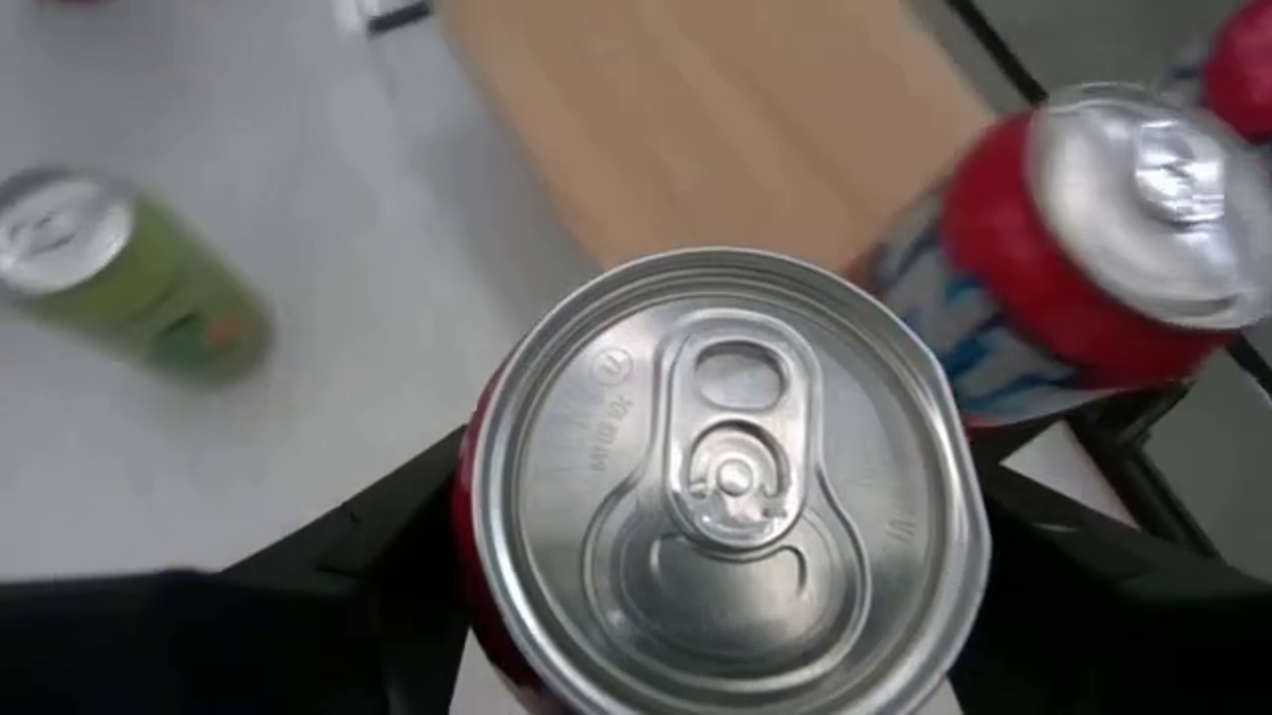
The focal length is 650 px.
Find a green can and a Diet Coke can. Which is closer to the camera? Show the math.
Green can: pixel (108, 269), depth ~ 24.4 cm
Diet Coke can: pixel (722, 527), depth ~ 6.8 cm
Depths: 6.8 < 24.4
Answer: Diet Coke can
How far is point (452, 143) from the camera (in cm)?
41.9
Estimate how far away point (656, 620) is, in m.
0.067
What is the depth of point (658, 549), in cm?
6.9
